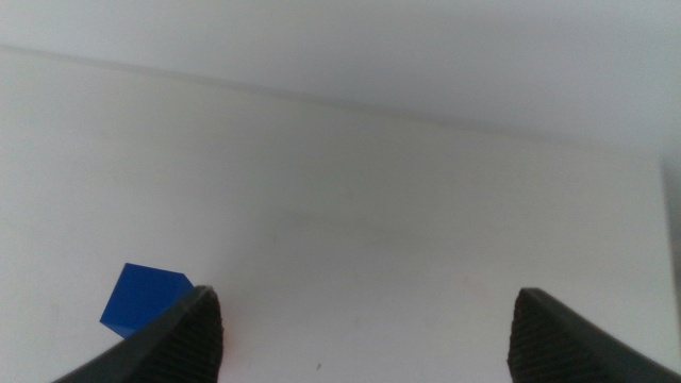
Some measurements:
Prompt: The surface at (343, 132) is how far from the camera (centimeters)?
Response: 66.4 centimeters

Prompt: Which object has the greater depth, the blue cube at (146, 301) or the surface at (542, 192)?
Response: The surface at (542, 192)

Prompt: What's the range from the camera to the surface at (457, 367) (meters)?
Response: 0.488 meters

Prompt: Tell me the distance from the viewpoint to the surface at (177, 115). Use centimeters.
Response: 68.0 centimeters

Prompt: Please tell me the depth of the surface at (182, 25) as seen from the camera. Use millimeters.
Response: 630 millimeters

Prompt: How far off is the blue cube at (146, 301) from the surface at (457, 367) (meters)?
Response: 0.306 meters

